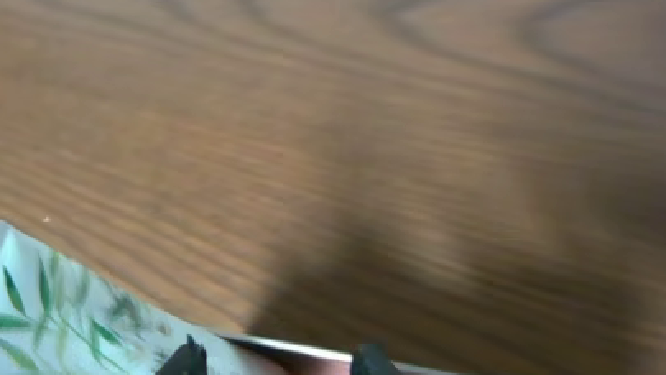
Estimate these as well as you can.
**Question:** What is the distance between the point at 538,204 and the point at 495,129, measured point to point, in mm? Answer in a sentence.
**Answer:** The 3D distance between the point at 538,204 and the point at 495,129 comes to 51mm.

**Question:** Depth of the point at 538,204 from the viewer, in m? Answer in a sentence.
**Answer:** The z-distance from the camera to the point at 538,204 is 0.299m.

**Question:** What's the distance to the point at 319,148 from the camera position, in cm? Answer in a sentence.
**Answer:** The camera is separated from the point at 319,148 by 34.4cm.

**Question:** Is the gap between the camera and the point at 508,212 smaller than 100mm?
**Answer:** no

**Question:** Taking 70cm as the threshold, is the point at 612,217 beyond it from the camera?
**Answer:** no

